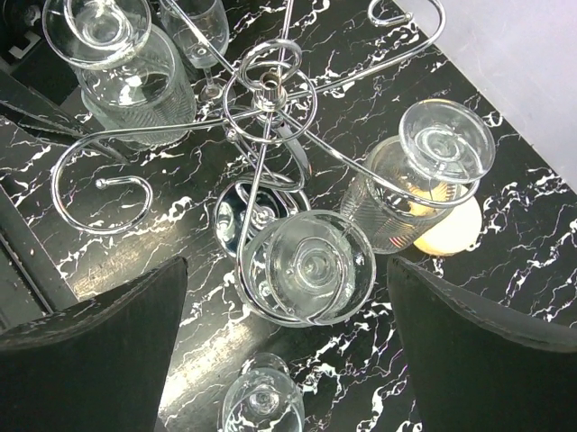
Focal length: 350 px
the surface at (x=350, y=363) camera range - 19.2 inches.
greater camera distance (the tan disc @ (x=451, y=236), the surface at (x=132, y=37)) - The tan disc @ (x=451, y=236).
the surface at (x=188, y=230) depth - 20.1 inches.
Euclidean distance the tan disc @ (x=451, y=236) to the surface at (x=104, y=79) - 18.2 inches.
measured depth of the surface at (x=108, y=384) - 3.3 inches.
